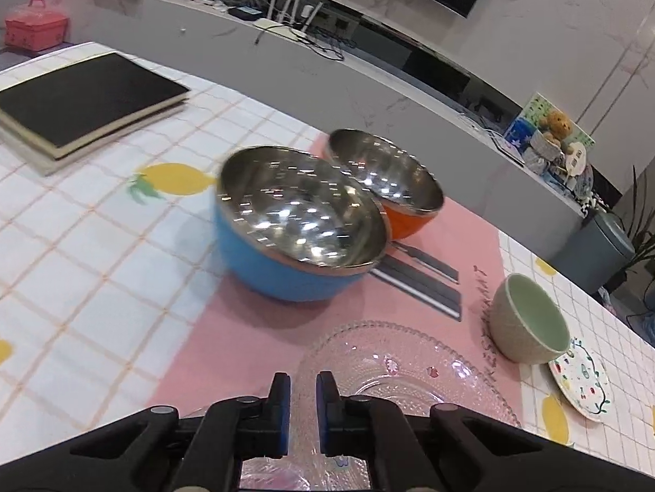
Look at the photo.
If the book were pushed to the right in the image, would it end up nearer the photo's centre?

Yes

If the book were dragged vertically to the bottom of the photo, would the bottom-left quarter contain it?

Yes

